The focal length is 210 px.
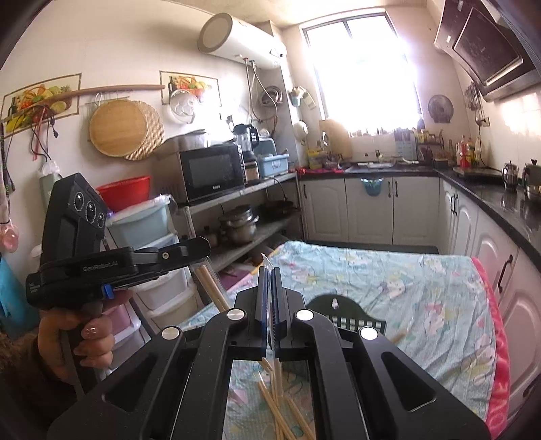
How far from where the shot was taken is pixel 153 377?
4.1cm

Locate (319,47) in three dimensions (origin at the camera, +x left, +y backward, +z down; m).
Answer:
(-0.613, -1.785, -2.108)

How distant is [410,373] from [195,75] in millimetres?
1855

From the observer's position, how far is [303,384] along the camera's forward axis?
28.2cm

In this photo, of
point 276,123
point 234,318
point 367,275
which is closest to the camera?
point 234,318

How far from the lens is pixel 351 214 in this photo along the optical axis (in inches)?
66.24

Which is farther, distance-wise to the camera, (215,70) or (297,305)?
(215,70)

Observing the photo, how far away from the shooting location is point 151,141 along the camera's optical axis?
1.061 metres

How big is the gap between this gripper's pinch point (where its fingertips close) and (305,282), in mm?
498

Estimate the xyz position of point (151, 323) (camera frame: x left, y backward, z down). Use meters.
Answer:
(0.592, -0.841, 0.513)

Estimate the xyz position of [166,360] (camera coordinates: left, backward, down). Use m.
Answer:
(0.032, -0.049, 0.044)

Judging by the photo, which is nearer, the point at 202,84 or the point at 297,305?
the point at 297,305

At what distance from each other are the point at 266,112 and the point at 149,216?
1640mm

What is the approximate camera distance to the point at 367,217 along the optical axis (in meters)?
1.610

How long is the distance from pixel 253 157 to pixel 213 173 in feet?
1.334

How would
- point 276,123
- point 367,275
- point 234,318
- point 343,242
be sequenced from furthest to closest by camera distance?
point 276,123
point 343,242
point 367,275
point 234,318

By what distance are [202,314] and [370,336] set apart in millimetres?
552

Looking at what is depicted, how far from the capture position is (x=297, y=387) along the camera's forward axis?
279 millimetres

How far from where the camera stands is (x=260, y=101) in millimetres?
1858

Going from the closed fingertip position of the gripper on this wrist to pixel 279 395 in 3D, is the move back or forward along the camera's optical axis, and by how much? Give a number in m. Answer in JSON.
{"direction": "forward", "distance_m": 0.138}

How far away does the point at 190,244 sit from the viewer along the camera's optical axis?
0.163m

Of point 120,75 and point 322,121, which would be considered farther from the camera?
point 322,121

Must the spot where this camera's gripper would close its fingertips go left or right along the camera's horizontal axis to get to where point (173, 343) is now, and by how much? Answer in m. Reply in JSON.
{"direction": "left", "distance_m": 0.034}

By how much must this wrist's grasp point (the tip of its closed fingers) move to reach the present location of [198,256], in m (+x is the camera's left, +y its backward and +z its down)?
(0.060, -0.035, -0.008)

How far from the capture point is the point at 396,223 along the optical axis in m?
1.479

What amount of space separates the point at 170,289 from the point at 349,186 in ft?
4.864

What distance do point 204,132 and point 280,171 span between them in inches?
33.04
